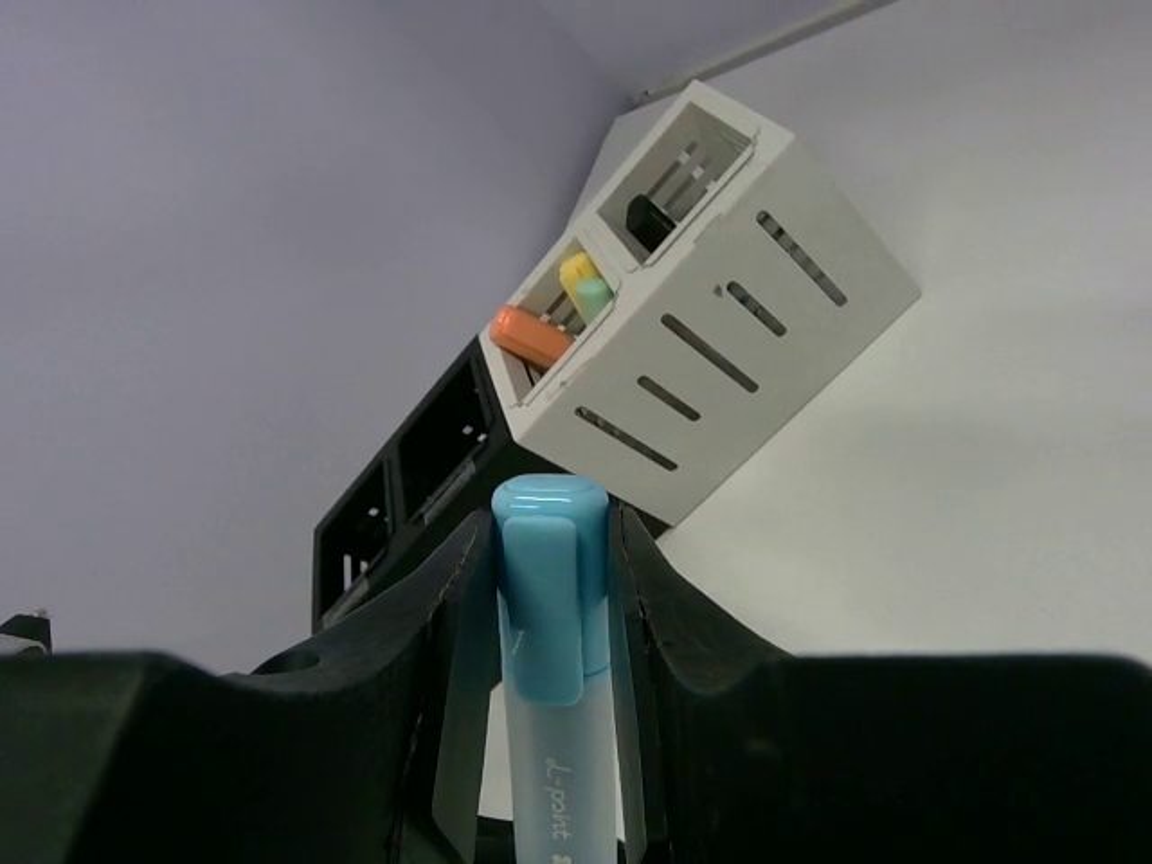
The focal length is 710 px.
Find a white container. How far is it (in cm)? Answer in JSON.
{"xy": [729, 324], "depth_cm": 34.7}
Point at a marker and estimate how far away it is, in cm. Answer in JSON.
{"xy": [549, 513], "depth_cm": 13.3}
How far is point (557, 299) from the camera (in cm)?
42.1
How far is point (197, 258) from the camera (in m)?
0.54
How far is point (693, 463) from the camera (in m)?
0.40
